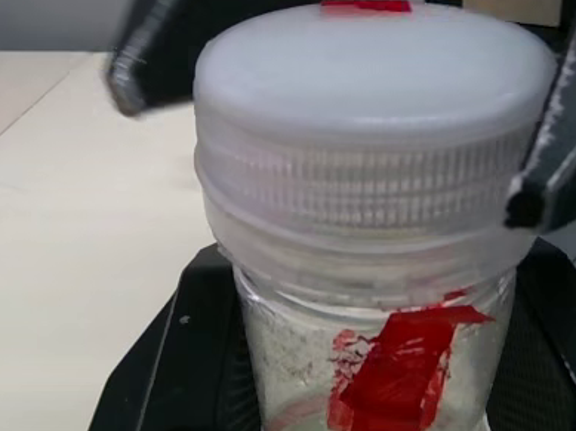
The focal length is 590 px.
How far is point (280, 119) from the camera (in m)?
0.05
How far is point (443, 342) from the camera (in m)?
0.06
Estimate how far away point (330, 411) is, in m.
0.07
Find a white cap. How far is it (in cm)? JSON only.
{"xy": [304, 125], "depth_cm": 5.1}
